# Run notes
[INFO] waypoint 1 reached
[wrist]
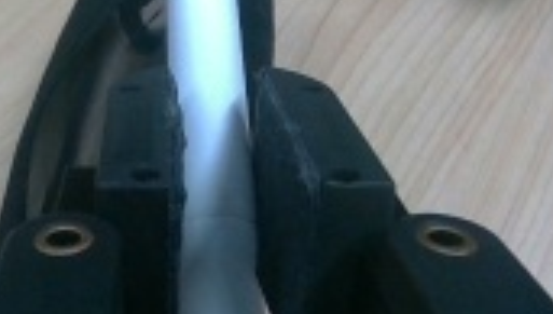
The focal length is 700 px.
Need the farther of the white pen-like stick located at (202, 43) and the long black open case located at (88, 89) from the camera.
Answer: the long black open case
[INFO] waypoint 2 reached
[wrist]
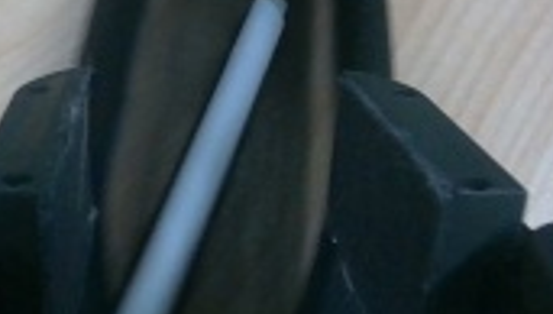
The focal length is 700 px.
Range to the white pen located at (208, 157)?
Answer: 213 mm
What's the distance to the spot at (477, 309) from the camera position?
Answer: 83 mm
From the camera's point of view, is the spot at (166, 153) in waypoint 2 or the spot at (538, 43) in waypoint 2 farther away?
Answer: the spot at (538, 43) in waypoint 2
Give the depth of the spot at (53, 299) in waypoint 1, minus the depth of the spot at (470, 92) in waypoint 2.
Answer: -180 mm
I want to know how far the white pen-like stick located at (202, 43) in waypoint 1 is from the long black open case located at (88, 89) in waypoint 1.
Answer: 164 mm
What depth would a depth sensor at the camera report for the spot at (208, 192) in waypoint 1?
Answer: 100 mm
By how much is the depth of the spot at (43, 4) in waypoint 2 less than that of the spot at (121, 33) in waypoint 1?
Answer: 56 mm
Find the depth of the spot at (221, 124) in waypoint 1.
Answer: 109 mm
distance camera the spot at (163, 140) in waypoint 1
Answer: 85 mm
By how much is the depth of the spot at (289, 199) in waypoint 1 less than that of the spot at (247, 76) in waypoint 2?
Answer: 143 mm
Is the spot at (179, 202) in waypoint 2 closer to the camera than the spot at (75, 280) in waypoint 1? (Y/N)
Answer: N
